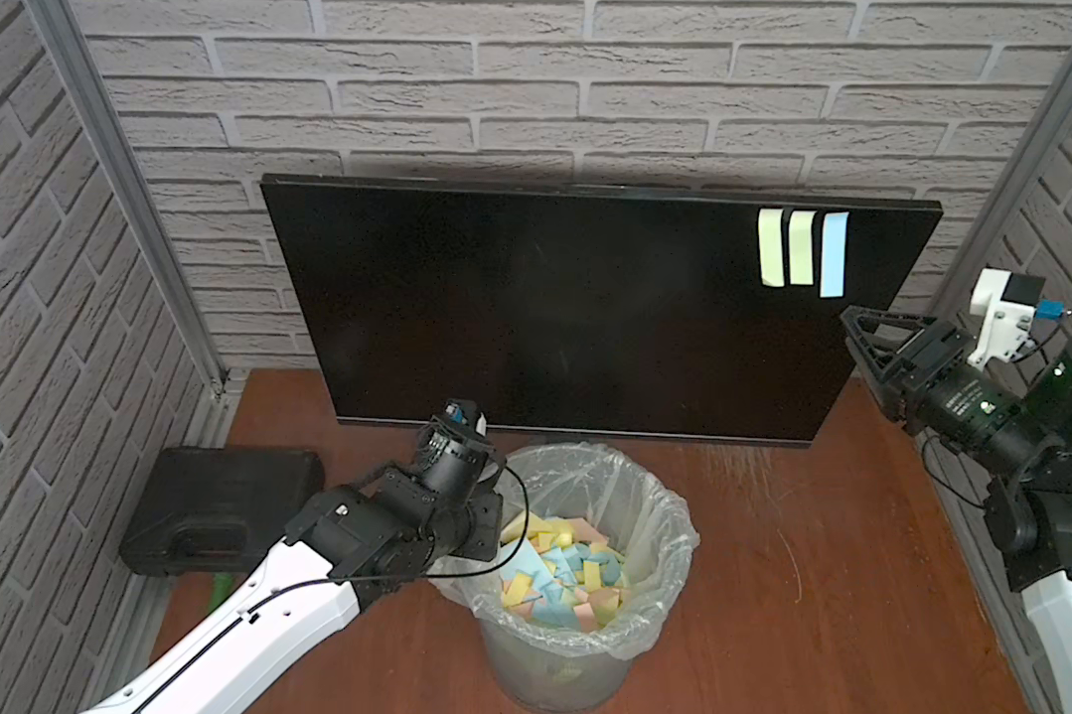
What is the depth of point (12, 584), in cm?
77.2
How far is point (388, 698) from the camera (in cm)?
88.3
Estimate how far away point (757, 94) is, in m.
0.897
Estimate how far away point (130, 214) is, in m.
0.990
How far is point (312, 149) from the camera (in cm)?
95.6
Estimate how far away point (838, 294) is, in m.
0.659
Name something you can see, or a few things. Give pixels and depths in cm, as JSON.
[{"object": "blue sticky note", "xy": [835, 223], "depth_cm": 64.7}, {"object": "clear plastic bin liner", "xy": [590, 560], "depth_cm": 90.1}, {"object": "yellow-green sticky note", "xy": [800, 225], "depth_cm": 65.1}, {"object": "pile of discarded sticky notes", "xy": [560, 570], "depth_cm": 85.5}, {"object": "green sticky note", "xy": [769, 220], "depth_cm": 64.7}, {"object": "black plastic tool case", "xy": [192, 518], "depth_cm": 96.0}]
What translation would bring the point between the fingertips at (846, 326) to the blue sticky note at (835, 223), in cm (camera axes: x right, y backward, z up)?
-1.1, 0.0, 9.2
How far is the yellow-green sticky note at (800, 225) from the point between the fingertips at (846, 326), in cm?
10.0
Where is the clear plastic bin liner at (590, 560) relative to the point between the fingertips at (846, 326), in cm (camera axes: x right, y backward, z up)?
-20.6, -25.4, -25.1
